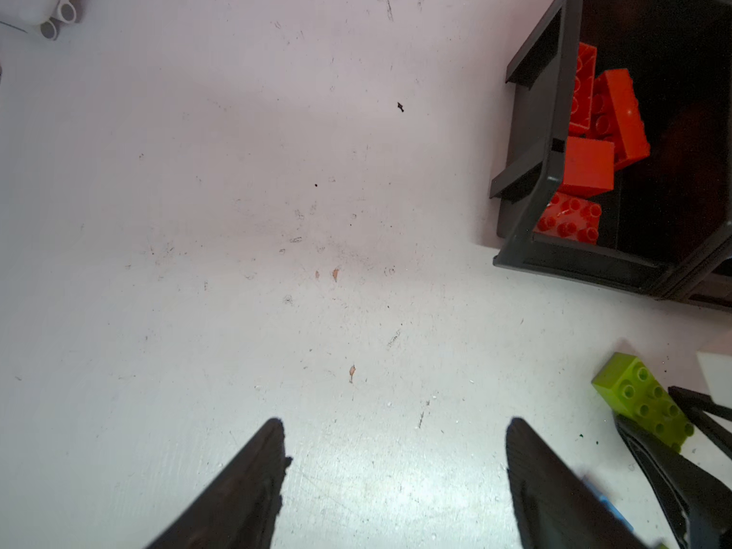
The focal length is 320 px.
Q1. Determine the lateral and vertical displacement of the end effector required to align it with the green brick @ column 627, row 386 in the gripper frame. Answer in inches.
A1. Right 6.4 inches, then down 3.4 inches.

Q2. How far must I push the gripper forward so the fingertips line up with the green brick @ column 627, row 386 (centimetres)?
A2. 9.7 centimetres.

